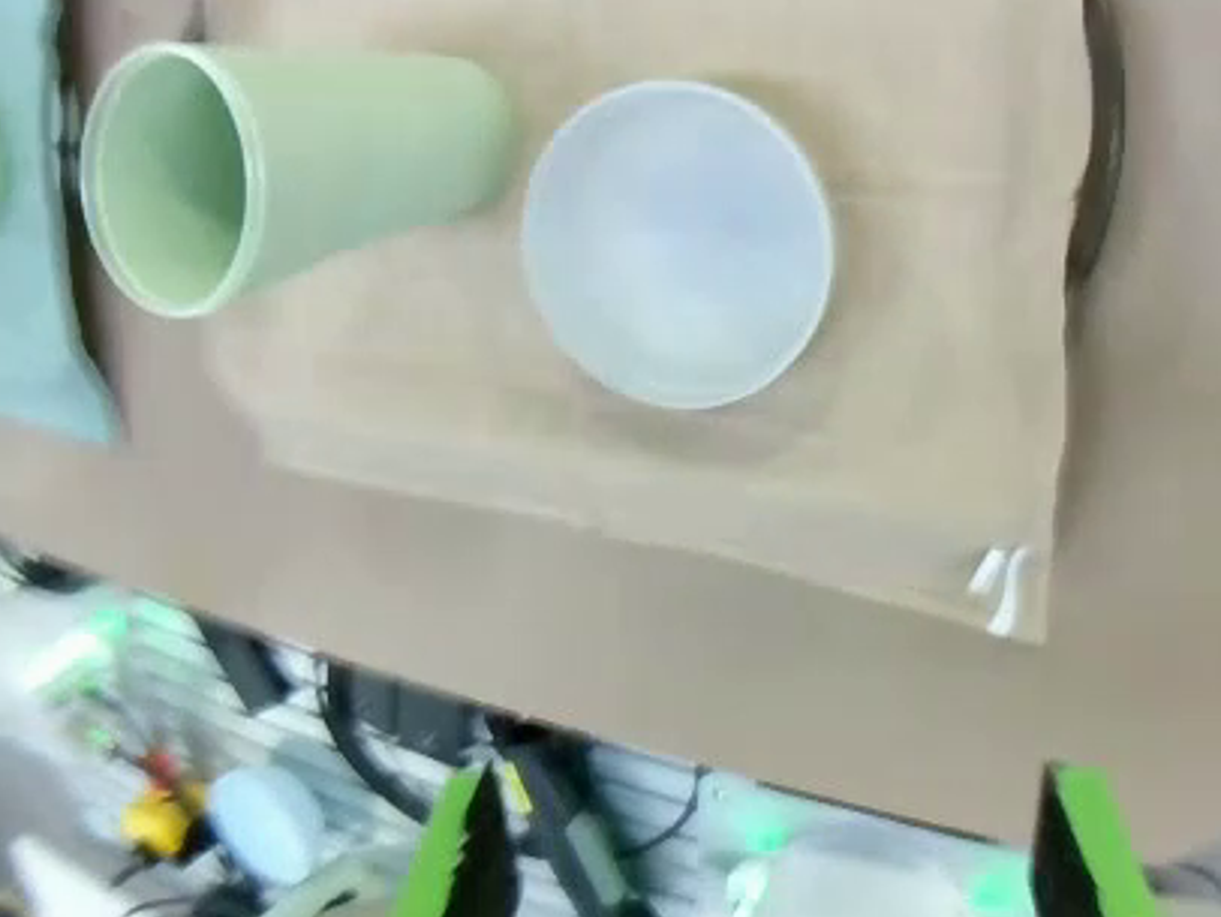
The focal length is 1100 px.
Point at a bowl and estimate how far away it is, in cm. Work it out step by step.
Pixel: (675, 242)
Endpoints: (676, 82), (676, 407)
Span in pixels = 407 - 82 = 325 px
Actual span ~ 11.7 cm
Distance = focal length * actual span / span in pixels = 1100 * 11.7 / 325 = 39.6 cm
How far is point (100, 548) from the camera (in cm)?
64.9
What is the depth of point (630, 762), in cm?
74.0
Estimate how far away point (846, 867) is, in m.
0.66
